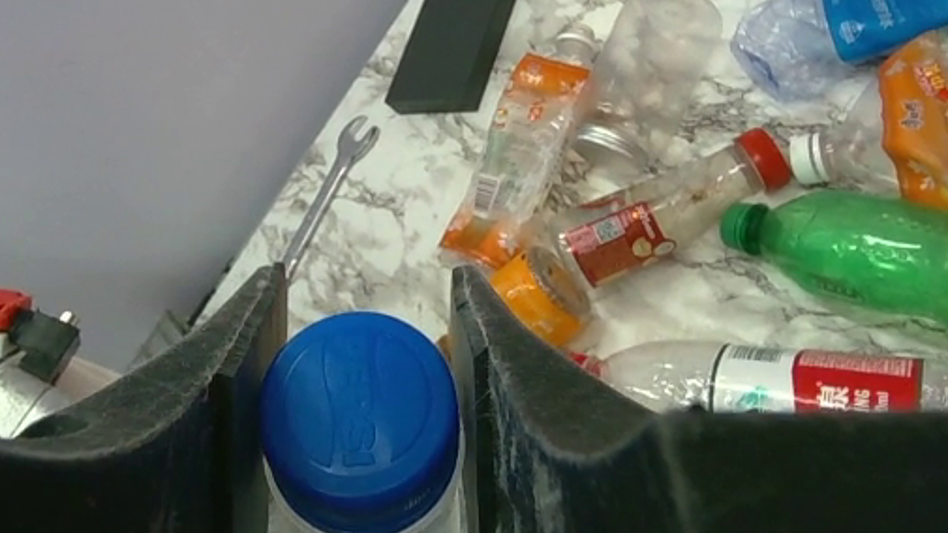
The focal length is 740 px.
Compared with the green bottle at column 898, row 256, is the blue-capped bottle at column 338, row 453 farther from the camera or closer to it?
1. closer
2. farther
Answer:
1
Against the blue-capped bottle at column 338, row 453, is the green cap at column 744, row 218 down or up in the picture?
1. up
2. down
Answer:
1
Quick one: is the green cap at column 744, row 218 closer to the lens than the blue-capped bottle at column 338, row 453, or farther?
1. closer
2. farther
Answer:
2
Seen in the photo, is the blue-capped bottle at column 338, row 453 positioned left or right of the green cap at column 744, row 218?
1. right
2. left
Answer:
2
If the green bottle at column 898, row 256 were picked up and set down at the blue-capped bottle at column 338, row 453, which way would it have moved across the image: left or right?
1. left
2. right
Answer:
1
